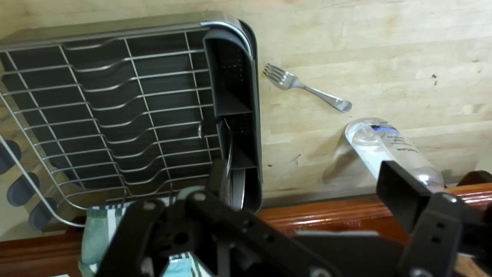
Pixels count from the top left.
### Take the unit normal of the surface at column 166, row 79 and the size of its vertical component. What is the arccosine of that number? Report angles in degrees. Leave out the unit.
3

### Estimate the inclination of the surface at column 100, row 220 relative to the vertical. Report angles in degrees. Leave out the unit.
50

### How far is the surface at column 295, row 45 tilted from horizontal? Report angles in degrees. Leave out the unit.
0

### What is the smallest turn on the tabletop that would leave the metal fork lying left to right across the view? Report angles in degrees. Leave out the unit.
24

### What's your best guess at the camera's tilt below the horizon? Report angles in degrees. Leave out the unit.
56

